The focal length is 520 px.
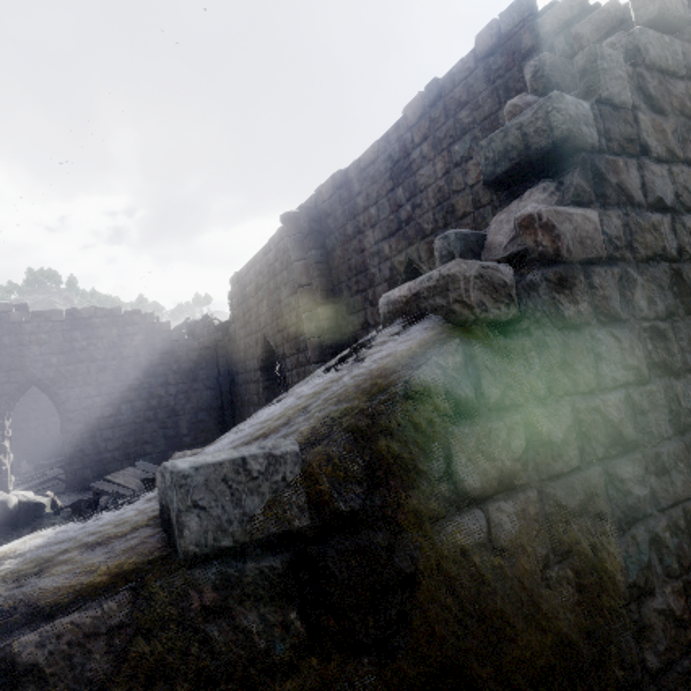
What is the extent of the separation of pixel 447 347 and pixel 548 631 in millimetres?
1538

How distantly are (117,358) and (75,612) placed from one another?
20.0m

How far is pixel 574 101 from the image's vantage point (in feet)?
11.3

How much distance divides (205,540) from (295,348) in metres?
13.5

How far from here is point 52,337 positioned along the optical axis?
19358 millimetres

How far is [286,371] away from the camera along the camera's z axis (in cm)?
1616

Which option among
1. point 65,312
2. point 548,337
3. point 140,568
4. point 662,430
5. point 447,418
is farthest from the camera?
point 65,312

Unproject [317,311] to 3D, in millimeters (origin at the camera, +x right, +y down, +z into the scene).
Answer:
(-677, -863, 13123)

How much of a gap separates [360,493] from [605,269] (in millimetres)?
2336

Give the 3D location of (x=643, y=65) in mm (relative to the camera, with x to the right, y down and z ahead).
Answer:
(2379, -2234, 4005)

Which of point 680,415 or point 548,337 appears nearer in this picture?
point 548,337

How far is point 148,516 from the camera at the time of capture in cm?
218

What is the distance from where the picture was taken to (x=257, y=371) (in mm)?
18459

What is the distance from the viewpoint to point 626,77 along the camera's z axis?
3.81m

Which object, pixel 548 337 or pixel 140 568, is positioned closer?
pixel 140 568

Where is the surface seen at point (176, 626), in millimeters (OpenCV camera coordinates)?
(-603, 1007, 1915)

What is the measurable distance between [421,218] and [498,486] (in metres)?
7.67

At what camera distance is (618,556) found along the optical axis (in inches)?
116

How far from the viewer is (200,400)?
2142 centimetres

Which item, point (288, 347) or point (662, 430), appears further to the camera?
point (288, 347)

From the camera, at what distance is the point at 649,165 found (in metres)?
3.84

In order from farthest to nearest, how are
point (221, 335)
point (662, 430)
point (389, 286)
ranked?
point (221, 335) → point (389, 286) → point (662, 430)

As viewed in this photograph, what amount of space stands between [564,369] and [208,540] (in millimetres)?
2208
